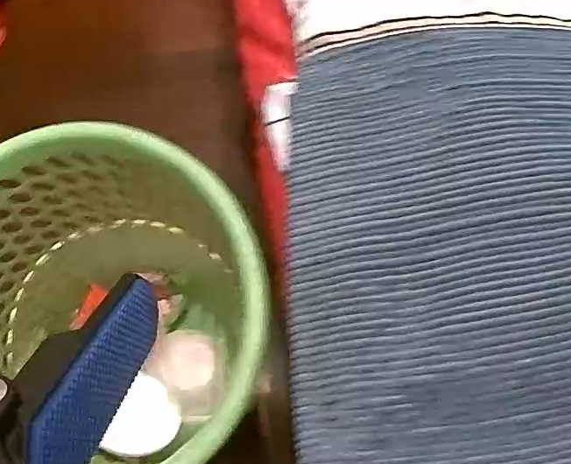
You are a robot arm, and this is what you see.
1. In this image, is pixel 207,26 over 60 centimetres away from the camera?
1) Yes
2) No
1
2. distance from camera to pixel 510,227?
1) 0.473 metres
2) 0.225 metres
2
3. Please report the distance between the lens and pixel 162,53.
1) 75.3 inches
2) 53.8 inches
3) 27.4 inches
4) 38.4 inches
4
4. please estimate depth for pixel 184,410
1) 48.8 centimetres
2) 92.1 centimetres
1
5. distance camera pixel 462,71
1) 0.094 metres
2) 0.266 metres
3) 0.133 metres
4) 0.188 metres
2
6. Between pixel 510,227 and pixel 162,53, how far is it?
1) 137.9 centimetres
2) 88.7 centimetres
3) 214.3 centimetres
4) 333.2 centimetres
2
